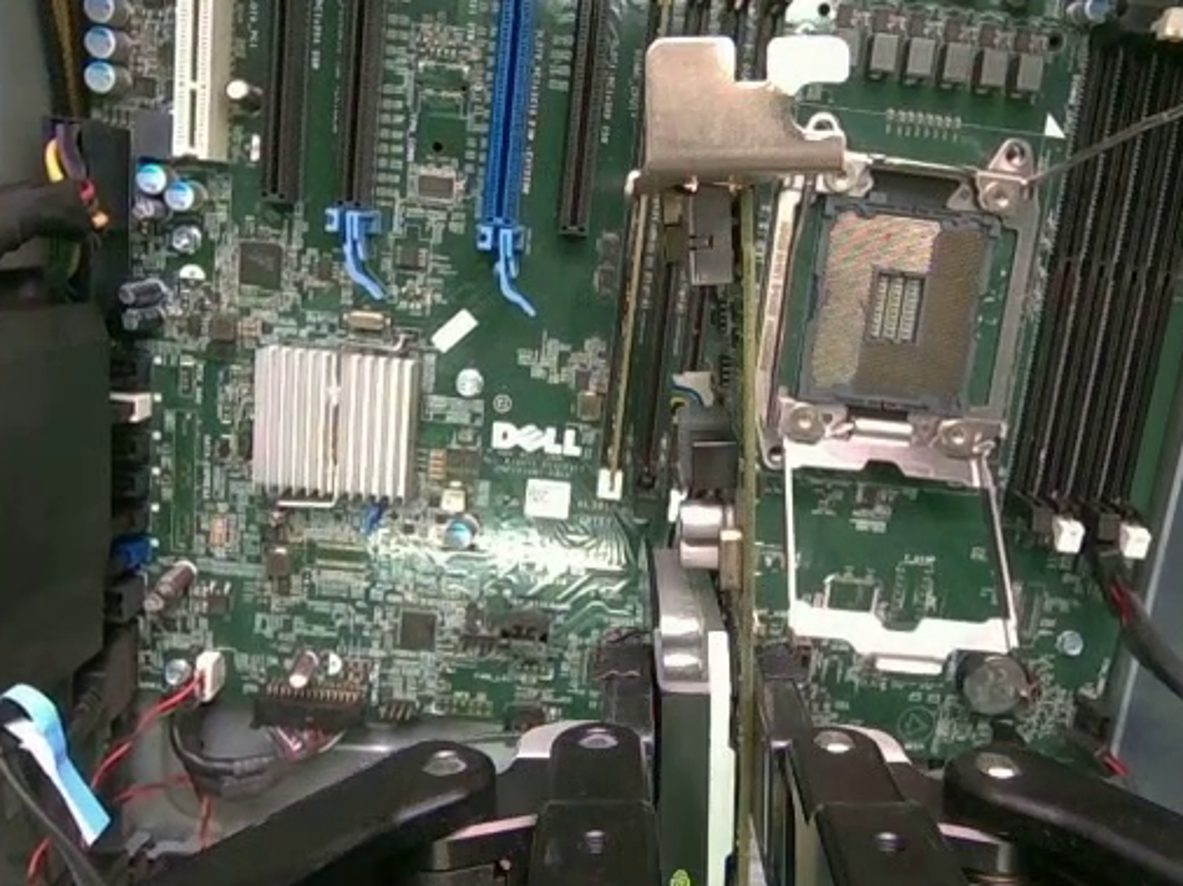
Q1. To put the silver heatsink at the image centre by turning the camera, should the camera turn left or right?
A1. left

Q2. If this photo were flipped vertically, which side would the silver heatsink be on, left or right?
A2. left

